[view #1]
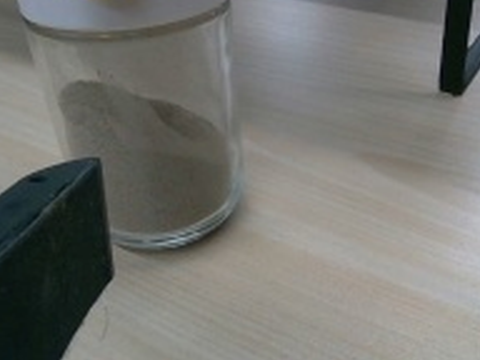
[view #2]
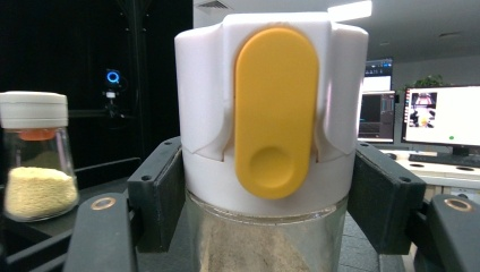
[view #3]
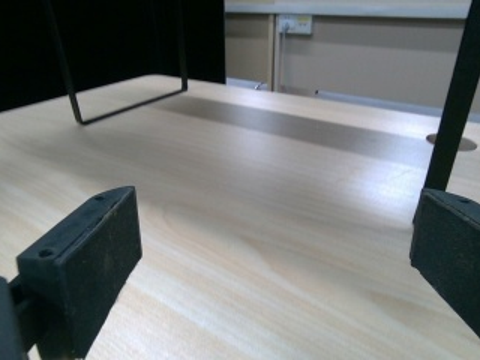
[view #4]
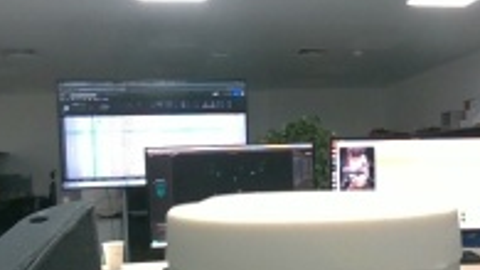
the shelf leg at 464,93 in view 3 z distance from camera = 159 mm
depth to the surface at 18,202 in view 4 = 5867 mm
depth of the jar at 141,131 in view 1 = 180 mm
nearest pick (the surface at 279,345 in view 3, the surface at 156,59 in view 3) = The surface at 279,345 in view 3
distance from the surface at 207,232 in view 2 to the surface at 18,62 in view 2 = 1207 mm
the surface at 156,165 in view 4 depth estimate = 1629 mm
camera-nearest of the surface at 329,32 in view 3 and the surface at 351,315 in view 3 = The surface at 351,315 in view 3
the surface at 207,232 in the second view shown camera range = 78 mm
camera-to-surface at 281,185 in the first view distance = 241 mm
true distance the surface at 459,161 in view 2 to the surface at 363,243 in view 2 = 1556 mm
